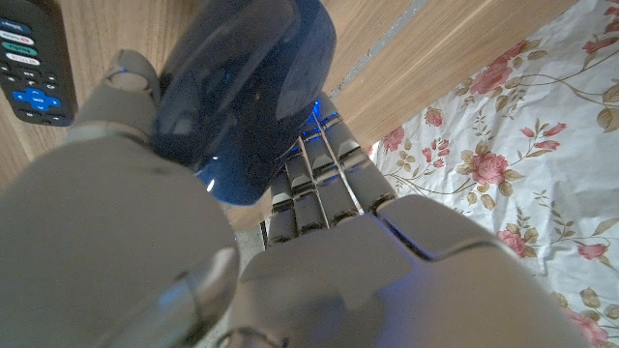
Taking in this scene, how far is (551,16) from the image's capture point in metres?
0.35

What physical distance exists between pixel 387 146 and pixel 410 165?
3.16 inches

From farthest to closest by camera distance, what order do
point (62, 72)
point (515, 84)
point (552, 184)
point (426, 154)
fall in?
1. point (426, 154)
2. point (515, 84)
3. point (552, 184)
4. point (62, 72)

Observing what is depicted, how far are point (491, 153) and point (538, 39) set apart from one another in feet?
0.61

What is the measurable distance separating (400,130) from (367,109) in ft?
0.52

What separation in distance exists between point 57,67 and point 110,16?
0.242 ft

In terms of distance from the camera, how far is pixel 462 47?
1.154 feet

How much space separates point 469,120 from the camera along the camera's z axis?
1.391ft

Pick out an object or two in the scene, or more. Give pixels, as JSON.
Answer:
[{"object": "mug", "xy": [248, 92]}]

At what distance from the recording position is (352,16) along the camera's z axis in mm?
248

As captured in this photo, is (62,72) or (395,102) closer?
(62,72)

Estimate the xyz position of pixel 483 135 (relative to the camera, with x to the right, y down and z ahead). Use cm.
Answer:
(33.3, -7.4, 40.4)

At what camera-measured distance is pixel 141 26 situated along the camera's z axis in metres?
0.20

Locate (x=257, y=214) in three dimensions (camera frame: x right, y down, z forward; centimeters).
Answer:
(-19.2, 13.2, 88.8)

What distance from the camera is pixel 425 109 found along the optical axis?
497 mm

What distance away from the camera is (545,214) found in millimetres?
335

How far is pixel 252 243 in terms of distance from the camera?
3.550 ft

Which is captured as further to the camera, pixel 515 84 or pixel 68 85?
pixel 515 84
